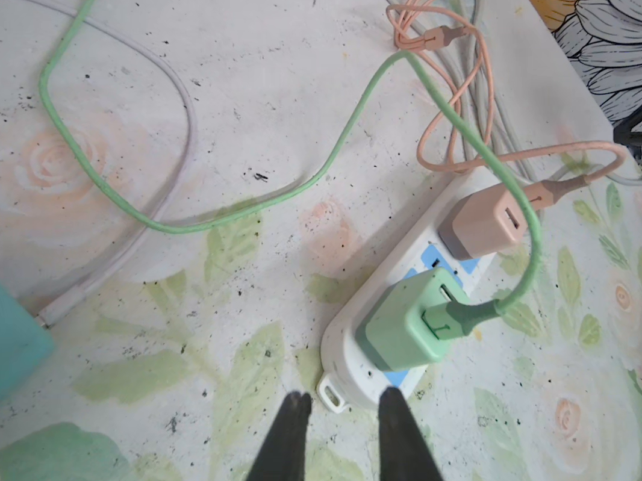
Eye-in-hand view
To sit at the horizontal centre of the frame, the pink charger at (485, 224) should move left.
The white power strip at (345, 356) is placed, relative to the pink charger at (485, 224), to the left in this shot.
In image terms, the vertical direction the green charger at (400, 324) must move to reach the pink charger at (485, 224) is up.
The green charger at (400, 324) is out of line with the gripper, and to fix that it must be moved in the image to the left.
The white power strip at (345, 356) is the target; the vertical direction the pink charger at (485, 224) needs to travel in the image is down.
